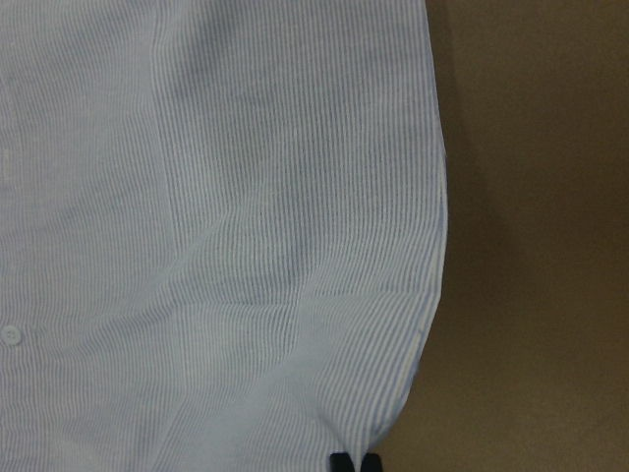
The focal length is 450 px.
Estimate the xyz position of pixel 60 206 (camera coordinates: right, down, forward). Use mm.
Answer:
(-159, -17, 283)

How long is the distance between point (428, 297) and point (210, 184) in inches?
5.20

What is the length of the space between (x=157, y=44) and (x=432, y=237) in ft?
0.603

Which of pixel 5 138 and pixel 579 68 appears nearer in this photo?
pixel 579 68

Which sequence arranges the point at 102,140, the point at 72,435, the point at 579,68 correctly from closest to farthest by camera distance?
1. the point at 579,68
2. the point at 102,140
3. the point at 72,435

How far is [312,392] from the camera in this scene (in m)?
0.189

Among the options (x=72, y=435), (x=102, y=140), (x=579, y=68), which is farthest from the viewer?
(x=72, y=435)

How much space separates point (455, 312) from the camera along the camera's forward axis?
23.4 centimetres

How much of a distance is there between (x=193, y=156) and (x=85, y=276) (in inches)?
4.17

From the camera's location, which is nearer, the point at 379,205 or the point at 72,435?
the point at 379,205

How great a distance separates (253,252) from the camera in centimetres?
24.6

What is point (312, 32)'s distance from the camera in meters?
0.236

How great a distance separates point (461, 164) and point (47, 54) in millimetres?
252

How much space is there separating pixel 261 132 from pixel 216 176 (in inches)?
1.38

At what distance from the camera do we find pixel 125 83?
0.862 feet

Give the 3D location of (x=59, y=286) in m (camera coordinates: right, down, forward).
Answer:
(-0.163, 0.033, 0.288)

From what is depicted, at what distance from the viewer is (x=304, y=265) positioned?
24.5 centimetres

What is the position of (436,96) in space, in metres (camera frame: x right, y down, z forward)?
(0.061, -0.069, 0.227)

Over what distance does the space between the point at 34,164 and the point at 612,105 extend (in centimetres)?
32.5

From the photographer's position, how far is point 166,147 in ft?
0.842

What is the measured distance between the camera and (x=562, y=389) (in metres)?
0.225

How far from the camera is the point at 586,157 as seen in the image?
0.214 meters
